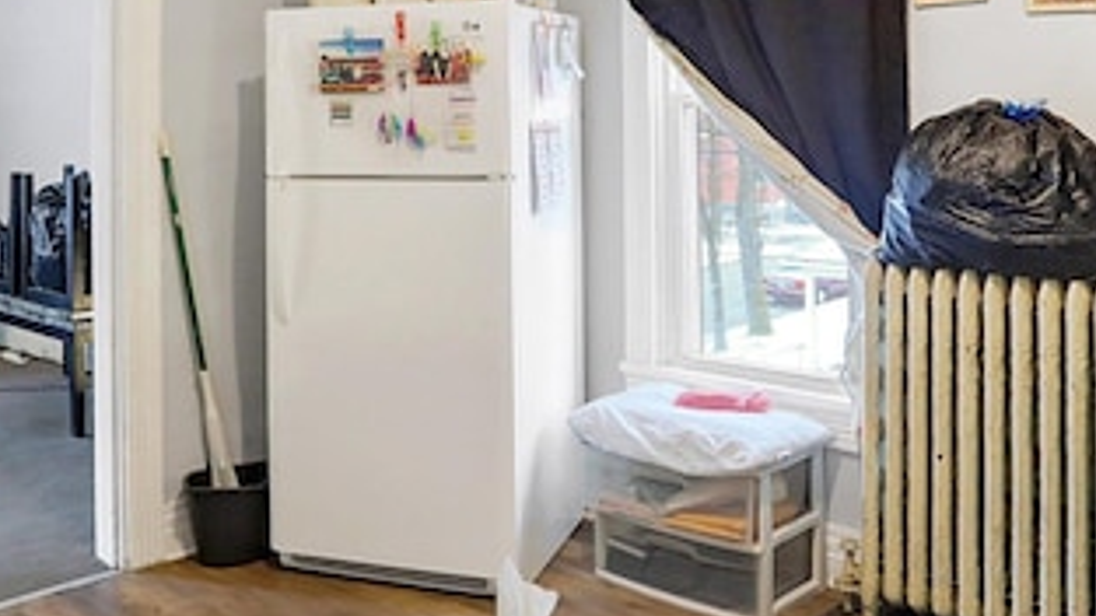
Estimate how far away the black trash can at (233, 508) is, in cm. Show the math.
Opposite edges: (237, 464), (236, 567)
Physical span ~ 29.8 cm
Span in the image = sqrt((237 - 236)**2 + (567 - 464)**2) = 103 px
Focal length ~ 1230 px
Distance from the camera = focal length * physical span / span in the image = 1230 * 29.8 / 103 = 355.9 cm
